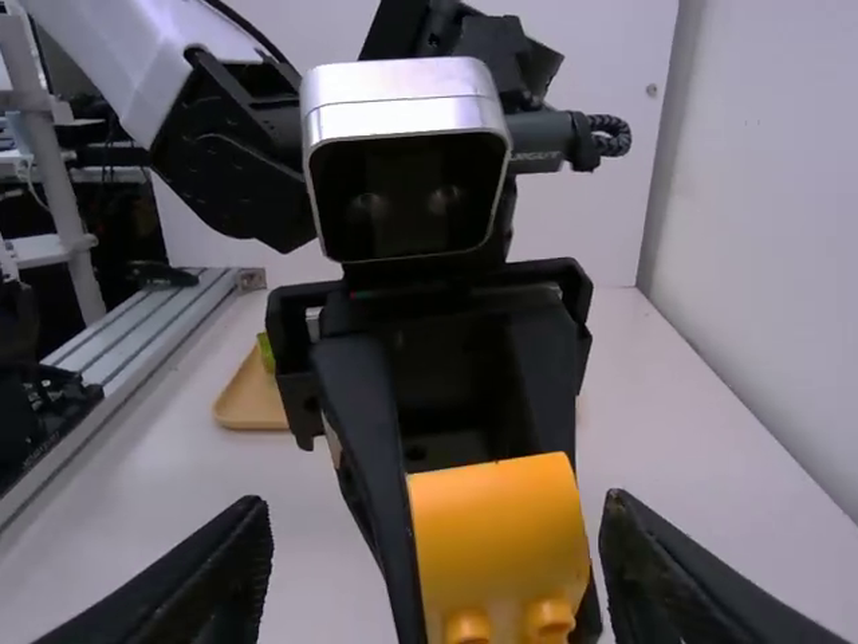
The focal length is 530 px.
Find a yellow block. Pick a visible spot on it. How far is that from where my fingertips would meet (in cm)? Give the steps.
Where the fingertips would meet: pixel (434, 521), depth: about 9.5 cm
Yellow block: pixel (499, 526), depth: about 9.8 cm
Forward = object depth - fingertip depth = 9.8 - 9.5 = 0.3 cm
Right of the fingertips: about 1.2 cm
Down from the fingertips: about 0.2 cm
Straight-line distance = sqrt(forward^2 + right^2 + down^2) = sqrt(0.3^2 + 1.2^2 + 0.2^2) = 1.3 cm
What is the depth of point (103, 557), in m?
0.394
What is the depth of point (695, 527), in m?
0.419
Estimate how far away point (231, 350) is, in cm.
69.6
